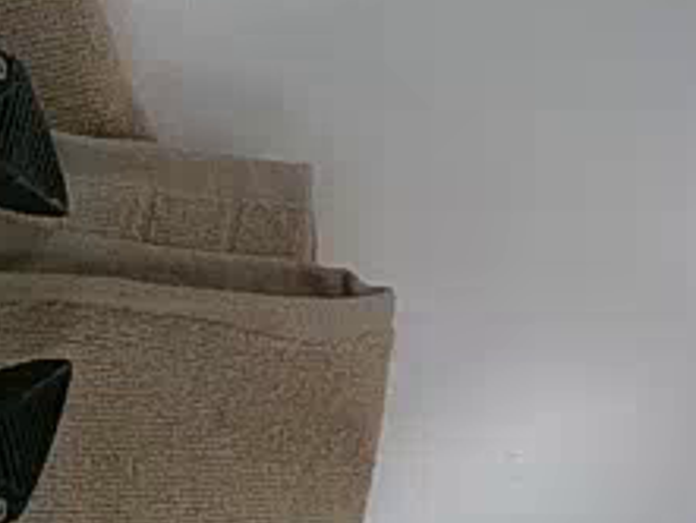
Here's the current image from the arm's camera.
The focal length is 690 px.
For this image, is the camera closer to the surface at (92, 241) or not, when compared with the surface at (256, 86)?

yes

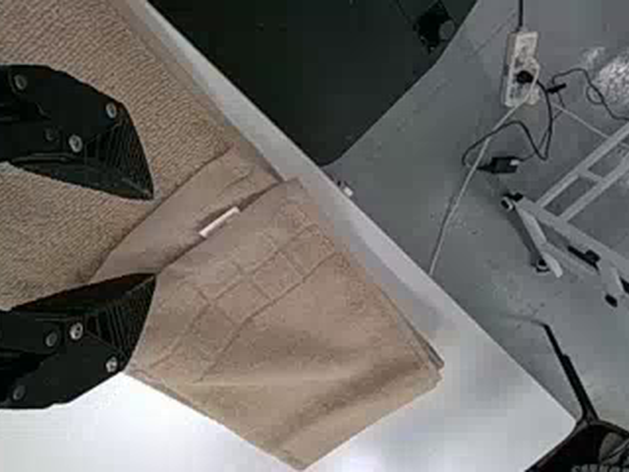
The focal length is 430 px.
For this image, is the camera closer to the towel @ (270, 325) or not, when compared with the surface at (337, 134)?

yes

